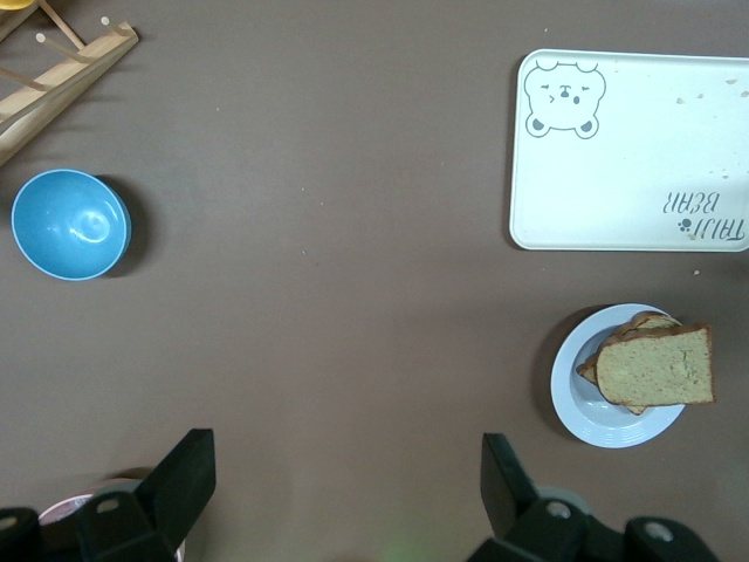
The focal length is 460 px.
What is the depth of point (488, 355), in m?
0.670
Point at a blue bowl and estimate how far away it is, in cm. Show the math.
Pixel: (71, 223)
Edge pixels: (32, 262), (108, 186)
Span in pixels = √((108 − 32)² + (262 − 186)²) = 107 px
Actual span ≈ 13.4 cm
Distance = focal length × actual span / span in pixels = 460 × 13.4 / 107 = 57.6 cm
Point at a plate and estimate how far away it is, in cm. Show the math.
Pixel: (630, 155)
Edge pixels: (628, 250), (633, 54)
Span in pixels = √((633 − 628)² + (250 − 54)²) = 196 px
Actual span ≈ 26.8 cm
Distance = focal length × actual span / span in pixels = 460 × 26.8 / 196 = 62.9 cm
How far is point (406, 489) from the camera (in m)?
0.693
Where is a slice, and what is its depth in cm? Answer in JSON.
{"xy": [653, 368], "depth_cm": 61.1}
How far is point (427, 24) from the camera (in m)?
0.592
